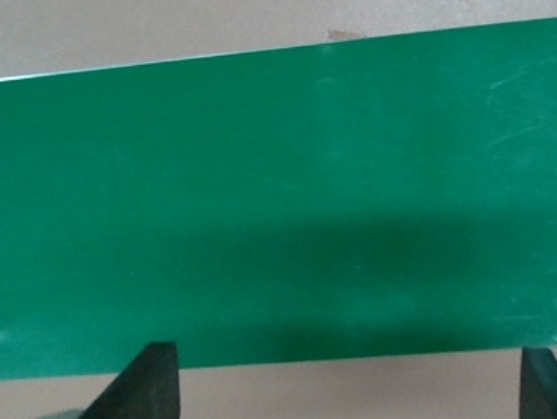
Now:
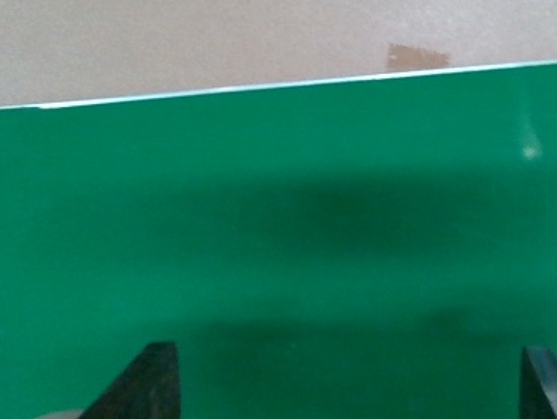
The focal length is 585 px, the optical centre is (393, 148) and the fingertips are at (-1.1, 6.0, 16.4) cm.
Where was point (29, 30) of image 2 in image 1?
[30, 23]
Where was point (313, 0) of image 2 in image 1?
out of view
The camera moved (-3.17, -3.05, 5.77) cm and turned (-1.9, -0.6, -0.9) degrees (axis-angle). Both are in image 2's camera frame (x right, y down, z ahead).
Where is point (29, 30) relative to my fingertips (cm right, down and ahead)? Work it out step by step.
In image 1: (30, 23)
Lens distortion: small
Without the rotation = (30, 23) rotated by (1.9, 0.6, 0.9) degrees = (38, -2)
Shift in y = -2 - 30 = -32 px
Pixels from centre = -2 - 148 = -150 px
Depth = (focal length * move down - pixels from centre * move ahead) / shift = (585 * (-3.05) - (-150) * 5.77) / (-32) = (-1784.25 - (-865.5)) / (-32) = -918.75 / (-32) = 28.7 cm
Right of the camera ≈ -18.1 cm
Down from the camera ≈ -5.8 cm
From the fingertips = (right, down, depth) - fingertips = (-18.1, -5.8, 28.7) - (-1.1, 6.0, 16.4) = (-17.0, -11.8, 12.3) cm
Between the fingers? no
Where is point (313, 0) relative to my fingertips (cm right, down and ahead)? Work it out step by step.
In image 1: out of view, so can't triangulate
Estimated depth ≈ 27.7 cm
Right of the camera = (x - centre x) * depth / focal length = (313 - 393) * 27.7 / 585 = -3.8 cm
Down from the camera = (y - centre y) * depth / focal length = (0 - 148) * 27.7 / 585 = -7.0 cm
From the fingertips = (right, down, depth) - fingertips = (-3.8, -7.0, 27.7) - (-1.1, 6.0, 16.4) = (-2.7, -13.0, 11.3) cm
Between the fingers? no
